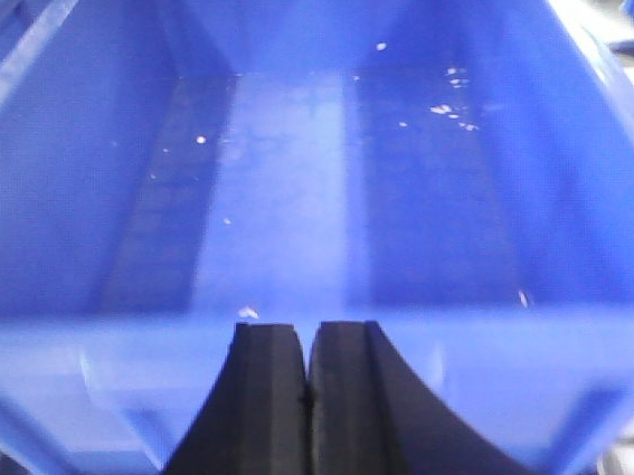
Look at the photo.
Q: between point (343, 396) and point (15, 162) which is further from camera
A: point (15, 162)
Q: between point (46, 252) and point (415, 254) which is further from camera
A: point (415, 254)
Q: between point (264, 269) and point (465, 11) which is further from camera
A: point (465, 11)
Q: What depth does the camera see point (433, 231) at in mm?
A: 442
